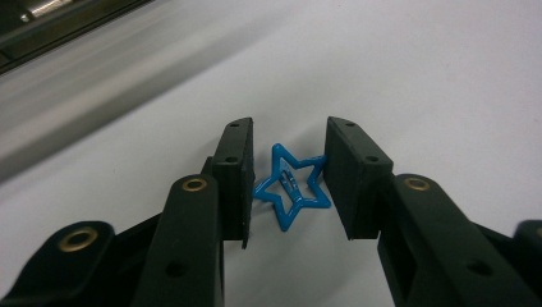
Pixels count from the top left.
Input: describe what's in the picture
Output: A black two-jaw gripper is around a small blue star-shaped outline over a plain white surface, with a blurry metallic bar at the upper left.
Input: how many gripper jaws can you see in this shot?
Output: There are two gripper jaws in view.
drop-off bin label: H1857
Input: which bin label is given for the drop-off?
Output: Bin H1857
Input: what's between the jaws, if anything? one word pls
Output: Star
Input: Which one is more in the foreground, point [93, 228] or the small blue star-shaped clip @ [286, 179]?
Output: point [93, 228]
